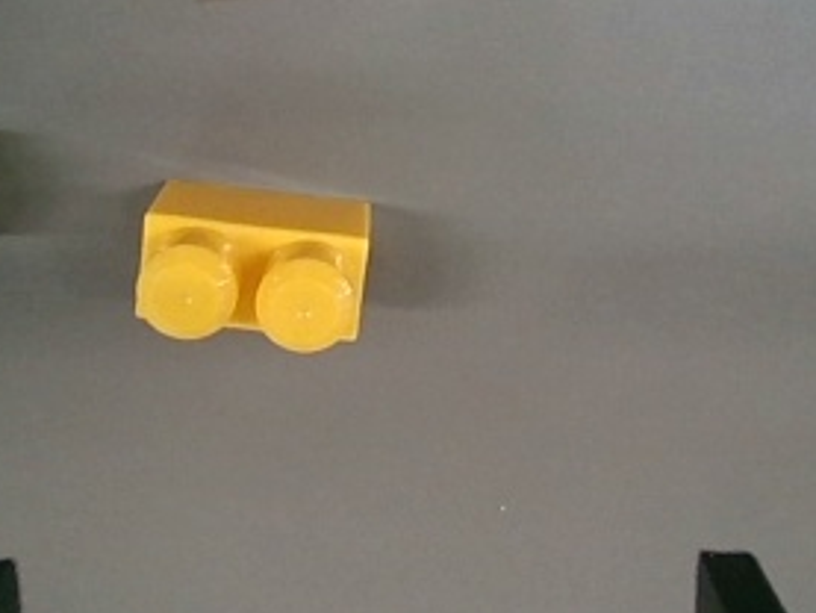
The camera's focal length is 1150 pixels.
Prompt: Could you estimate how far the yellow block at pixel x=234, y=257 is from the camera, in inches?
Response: 12.3

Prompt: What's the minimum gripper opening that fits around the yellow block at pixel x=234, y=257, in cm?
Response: 6.0

